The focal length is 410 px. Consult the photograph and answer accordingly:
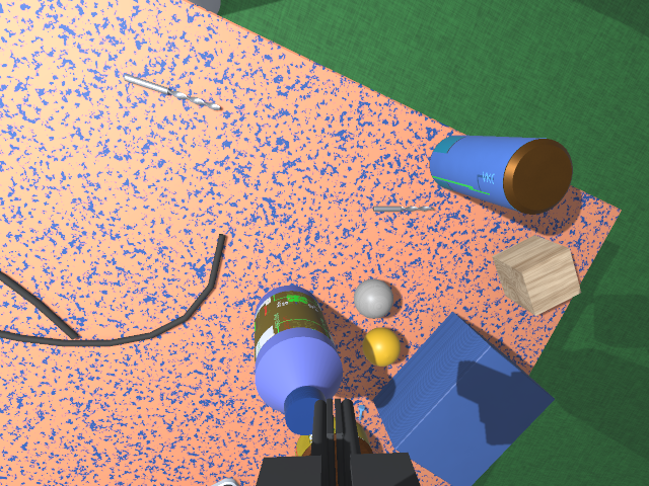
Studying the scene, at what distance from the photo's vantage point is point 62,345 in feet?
1.281

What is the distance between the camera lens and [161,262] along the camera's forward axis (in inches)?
15.42

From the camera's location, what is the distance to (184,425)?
0.442 meters

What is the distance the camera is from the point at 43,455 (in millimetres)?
424

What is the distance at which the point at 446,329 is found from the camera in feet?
1.467

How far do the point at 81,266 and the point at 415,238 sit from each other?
1.054 ft

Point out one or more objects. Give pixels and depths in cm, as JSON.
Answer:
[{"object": "can", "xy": [504, 170], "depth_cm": 28.5}, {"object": "box", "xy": [458, 403], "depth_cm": 39.7}, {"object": "bottle", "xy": [294, 355], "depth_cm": 30.6}, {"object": "ball", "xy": [373, 299], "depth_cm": 39.7}]

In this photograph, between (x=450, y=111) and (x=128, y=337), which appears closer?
(x=128, y=337)

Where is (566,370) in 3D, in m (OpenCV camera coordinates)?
(0.942, 0.496, 1.614)

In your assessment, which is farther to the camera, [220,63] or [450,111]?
[450,111]

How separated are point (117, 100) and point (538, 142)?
33.1cm

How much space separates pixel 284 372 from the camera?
0.986 feet

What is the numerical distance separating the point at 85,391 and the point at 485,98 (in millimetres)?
1274

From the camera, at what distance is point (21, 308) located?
38.1 centimetres

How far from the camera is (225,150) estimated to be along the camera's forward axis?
0.374 metres

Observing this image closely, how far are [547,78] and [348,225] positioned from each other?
120.7cm

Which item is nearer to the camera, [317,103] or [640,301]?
[317,103]

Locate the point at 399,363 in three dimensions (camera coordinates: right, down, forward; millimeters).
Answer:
(84, 136, 466)
